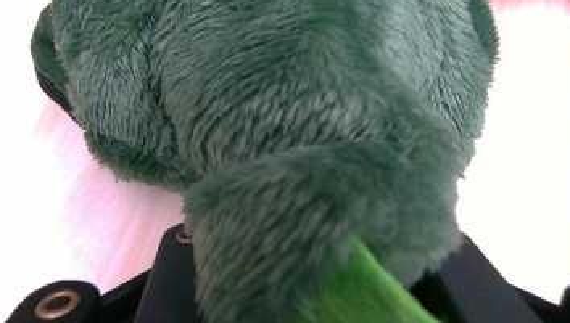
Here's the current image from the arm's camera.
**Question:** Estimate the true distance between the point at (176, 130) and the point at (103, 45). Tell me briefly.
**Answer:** Estimated: 2.7 centimetres.

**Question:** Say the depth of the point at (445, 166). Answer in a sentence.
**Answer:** It's 7.2 centimetres away.

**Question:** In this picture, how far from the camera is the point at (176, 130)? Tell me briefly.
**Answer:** About 7.7 centimetres from the camera.

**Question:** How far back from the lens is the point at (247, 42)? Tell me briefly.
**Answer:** Roughly 6.9 centimetres.

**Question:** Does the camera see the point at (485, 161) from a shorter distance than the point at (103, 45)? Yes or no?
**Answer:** no

